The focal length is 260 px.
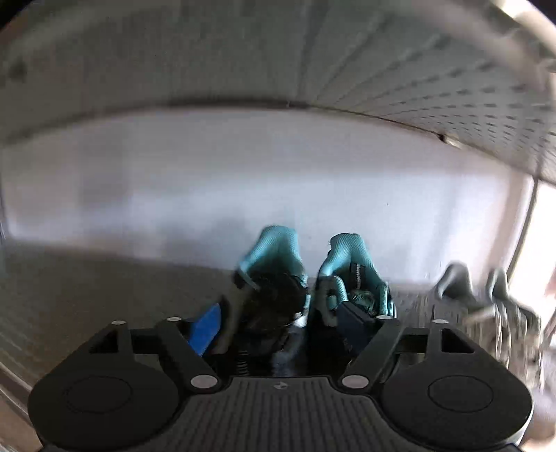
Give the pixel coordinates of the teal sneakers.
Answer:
[346,255]

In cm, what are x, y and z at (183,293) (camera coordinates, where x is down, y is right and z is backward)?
(6.1, -12.2, -30.6)

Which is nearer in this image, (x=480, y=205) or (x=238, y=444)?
(x=238, y=444)

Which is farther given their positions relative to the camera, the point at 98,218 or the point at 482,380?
the point at 98,218

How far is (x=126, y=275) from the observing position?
326 millimetres

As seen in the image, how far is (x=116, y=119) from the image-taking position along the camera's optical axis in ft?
0.95

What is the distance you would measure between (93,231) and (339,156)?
1.363 feet

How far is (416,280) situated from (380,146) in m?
0.22

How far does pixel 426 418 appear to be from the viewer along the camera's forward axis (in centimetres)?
4.1

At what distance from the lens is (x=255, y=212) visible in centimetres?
34.4

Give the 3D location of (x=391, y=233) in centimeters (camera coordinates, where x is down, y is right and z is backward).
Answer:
(-1.8, 15.9, -34.7)

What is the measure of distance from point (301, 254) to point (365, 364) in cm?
30.0

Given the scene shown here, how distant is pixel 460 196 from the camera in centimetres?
31.8

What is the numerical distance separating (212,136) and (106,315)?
0.26 meters

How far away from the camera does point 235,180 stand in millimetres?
328

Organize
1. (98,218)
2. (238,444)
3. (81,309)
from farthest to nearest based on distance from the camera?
(98,218) → (81,309) → (238,444)

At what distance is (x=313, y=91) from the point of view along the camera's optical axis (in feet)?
0.74

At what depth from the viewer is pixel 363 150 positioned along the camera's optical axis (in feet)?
1.00
